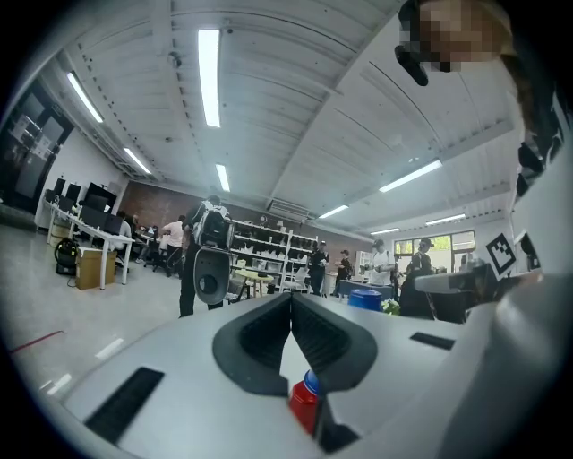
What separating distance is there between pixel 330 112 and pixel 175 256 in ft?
13.535

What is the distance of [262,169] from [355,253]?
4487 millimetres

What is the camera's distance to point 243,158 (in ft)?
8.427

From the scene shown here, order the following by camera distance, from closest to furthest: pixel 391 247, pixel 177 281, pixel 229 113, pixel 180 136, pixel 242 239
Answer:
1. pixel 229 113
2. pixel 180 136
3. pixel 177 281
4. pixel 242 239
5. pixel 391 247

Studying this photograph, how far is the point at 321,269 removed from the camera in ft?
10.670

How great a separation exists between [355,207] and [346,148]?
227.0 cm

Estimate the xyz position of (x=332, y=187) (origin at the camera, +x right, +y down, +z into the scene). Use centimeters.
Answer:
(107.5, -99.4, 312.5)

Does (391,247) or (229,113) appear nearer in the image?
(229,113)

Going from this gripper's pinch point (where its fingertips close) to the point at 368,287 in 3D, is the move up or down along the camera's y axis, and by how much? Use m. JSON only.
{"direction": "down", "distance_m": 0.841}

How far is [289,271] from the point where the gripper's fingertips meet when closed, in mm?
4126

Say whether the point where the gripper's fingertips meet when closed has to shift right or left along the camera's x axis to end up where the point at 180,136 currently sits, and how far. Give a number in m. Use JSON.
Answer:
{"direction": "left", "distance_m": 2.133}

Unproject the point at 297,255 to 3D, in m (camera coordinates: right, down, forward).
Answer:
(0.299, 0.838, 4.238)

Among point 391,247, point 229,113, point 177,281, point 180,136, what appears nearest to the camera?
point 229,113

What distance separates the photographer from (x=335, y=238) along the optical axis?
495.3cm

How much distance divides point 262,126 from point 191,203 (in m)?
3.580

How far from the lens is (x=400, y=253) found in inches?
162.90

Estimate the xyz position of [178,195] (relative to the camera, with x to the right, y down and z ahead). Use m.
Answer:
(-3.682, -1.104, 3.756)

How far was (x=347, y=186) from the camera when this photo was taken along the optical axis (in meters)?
2.946

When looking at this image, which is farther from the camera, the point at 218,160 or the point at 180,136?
the point at 218,160

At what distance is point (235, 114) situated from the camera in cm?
156.6

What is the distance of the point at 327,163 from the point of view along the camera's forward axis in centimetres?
236.7

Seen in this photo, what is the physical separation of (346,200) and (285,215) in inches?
82.02

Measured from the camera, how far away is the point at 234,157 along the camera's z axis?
255.7cm

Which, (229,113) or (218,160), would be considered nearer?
(229,113)

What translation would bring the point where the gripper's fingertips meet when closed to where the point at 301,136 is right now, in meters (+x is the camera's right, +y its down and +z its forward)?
(0.195, -1.498, 1.771)

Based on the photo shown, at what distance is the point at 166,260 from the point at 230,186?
2.690 meters

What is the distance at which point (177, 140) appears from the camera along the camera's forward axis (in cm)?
202.3
